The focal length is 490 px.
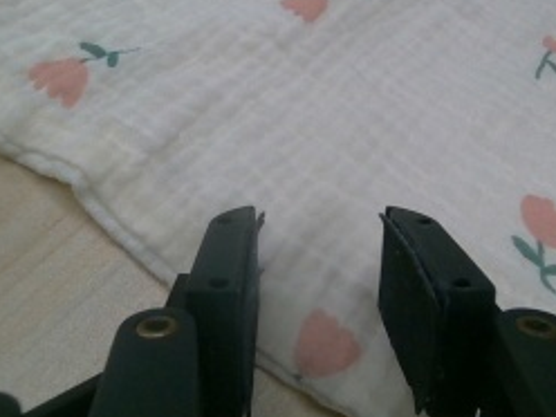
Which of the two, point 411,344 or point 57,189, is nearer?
point 411,344

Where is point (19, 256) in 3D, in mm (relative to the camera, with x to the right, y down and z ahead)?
(-56, 11, 104)

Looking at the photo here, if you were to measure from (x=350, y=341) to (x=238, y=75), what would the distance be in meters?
0.083

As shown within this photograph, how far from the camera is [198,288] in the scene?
72 mm

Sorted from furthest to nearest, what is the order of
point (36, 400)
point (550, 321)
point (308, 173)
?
point (308, 173)
point (36, 400)
point (550, 321)

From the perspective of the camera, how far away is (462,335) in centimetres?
7.0

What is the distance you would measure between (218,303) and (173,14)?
0.363ft

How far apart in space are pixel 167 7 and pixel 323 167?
78 millimetres

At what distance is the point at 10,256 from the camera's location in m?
0.104

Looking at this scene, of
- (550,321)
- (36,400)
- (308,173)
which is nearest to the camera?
(550,321)

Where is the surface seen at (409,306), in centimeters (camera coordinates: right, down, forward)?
(2.2, 1.6, 8.1)

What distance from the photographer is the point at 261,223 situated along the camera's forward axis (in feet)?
0.329

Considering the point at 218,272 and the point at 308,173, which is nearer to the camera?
the point at 218,272

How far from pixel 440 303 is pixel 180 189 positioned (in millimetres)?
56

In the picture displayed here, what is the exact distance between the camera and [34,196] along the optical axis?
112 millimetres

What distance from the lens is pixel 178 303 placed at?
0.253ft

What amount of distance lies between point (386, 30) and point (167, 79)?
0.258 ft

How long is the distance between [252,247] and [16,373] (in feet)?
0.175

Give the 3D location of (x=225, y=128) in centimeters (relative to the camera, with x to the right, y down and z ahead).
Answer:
(-1.3, -2.0, 12.0)

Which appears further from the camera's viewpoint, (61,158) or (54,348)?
(61,158)

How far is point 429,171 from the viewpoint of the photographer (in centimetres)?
12.6

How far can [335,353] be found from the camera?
0.090 metres

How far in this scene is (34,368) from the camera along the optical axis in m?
0.094
